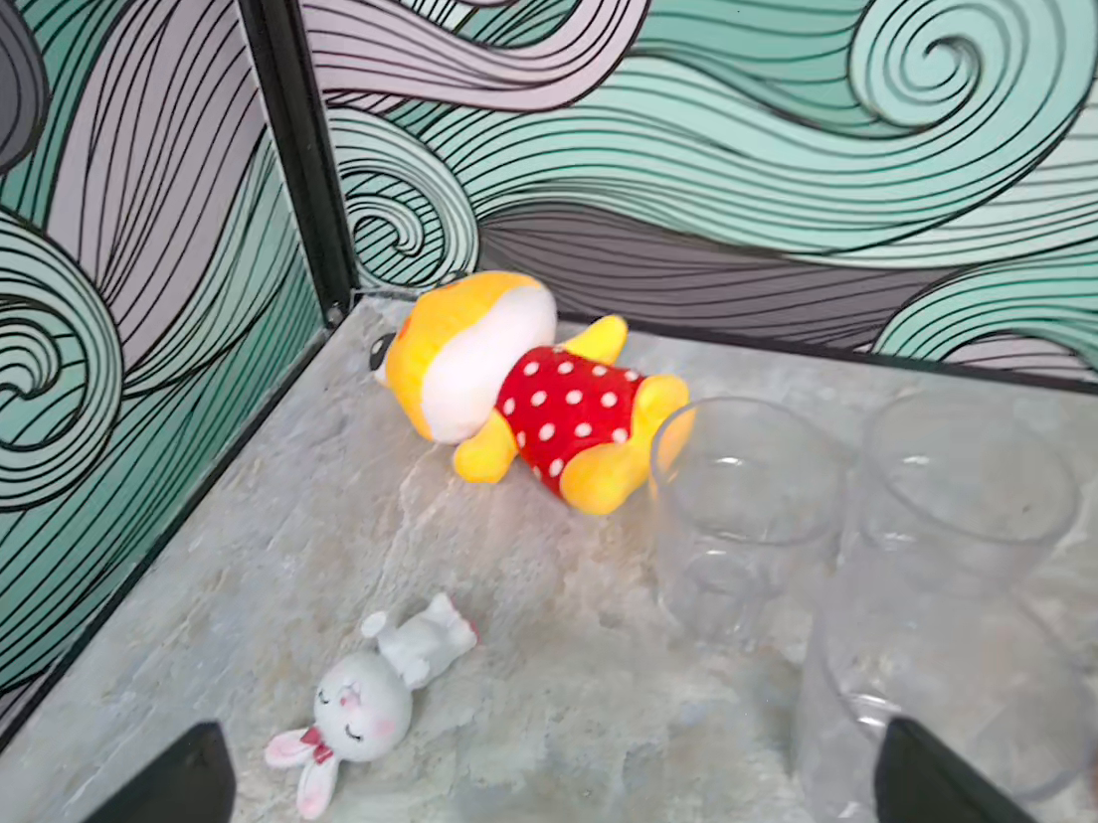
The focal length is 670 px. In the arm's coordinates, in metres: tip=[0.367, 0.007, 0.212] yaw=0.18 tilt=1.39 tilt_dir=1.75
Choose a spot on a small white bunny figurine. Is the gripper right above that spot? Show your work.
Small white bunny figurine: at (367, 702)
Where the gripper would land: below the picture
Offset right in the picture: about -0.078 m
Offset up in the picture: about 0.098 m
Picture right, in the arm's axes = (cos(yaw), sin(yaw)) = (cos(0.18), sin(0.18)) = (0.984, 0.179)
Picture up, in the arm's axes = (-sin(yaw), cos(yaw)) = (-0.179, 0.984)
Move = offset right * picture right + offset up * picture up = -0.078 * (0.984, 0.179) + 0.098 * (-0.179, 0.984) = (-0.094, 0.082) m
Target = tip + move = (0.367, 0.007) + (-0.094, 0.082) = (0.273, 0.089) m
Length of the move = sqrt((-0.094)^2 + 0.082^2) = 0.125 m
Lined up (within 0.02 m)? 0.125 >= 0.02, so no
